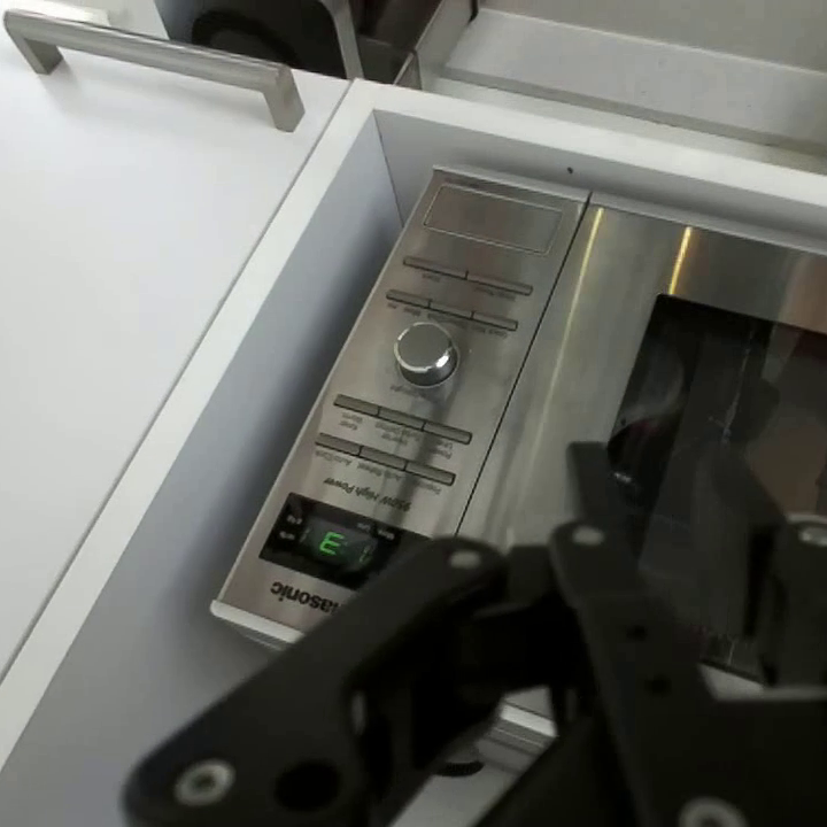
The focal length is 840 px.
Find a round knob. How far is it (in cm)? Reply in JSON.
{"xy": [424, 353], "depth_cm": 38.9}
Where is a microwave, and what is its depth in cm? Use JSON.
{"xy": [728, 363], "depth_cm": 43.6}
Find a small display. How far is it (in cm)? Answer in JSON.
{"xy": [337, 543], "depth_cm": 36.6}
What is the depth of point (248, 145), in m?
0.466
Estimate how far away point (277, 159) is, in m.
0.460
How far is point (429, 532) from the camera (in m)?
0.362
